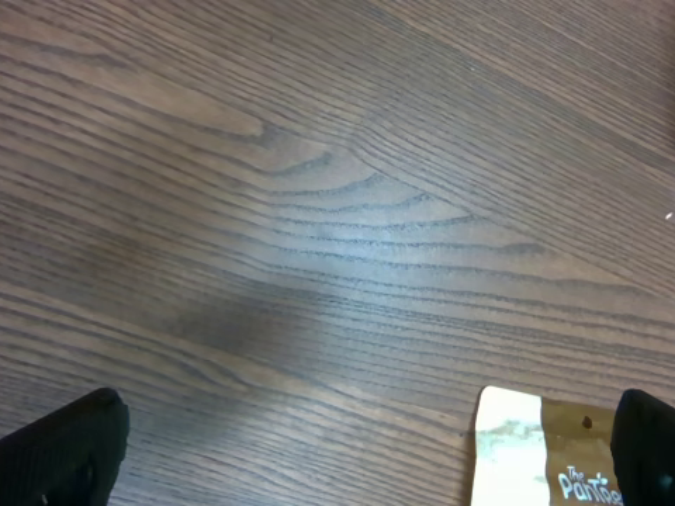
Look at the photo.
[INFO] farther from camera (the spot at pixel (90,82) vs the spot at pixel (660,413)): The spot at pixel (90,82).
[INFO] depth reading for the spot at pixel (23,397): 9.1 inches.
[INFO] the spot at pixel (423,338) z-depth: 10.7 inches.
